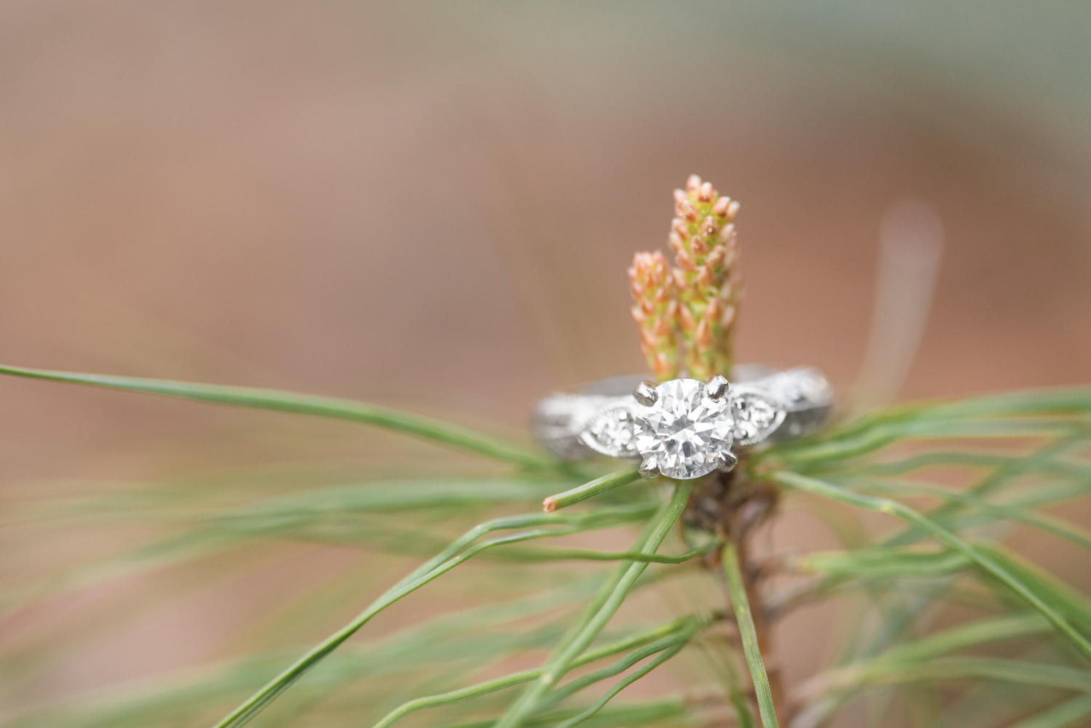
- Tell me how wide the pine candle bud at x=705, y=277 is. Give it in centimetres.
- 0.4 centimetres
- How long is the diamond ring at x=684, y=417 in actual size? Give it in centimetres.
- 2.1 centimetres
